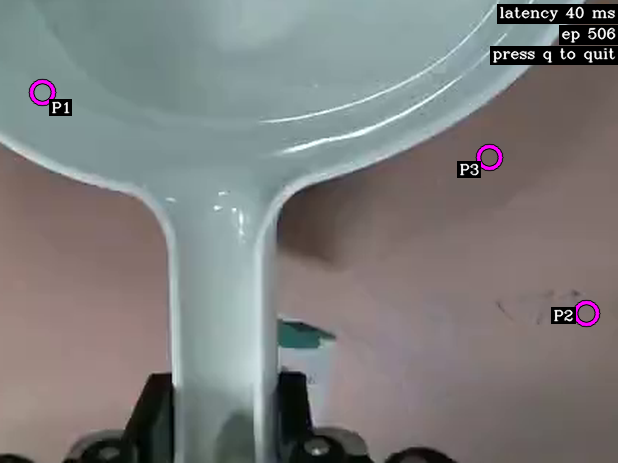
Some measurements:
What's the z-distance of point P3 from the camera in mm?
approximately 218 millimeters
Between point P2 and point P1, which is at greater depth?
point P2
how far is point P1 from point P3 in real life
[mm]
approximately 162 millimeters
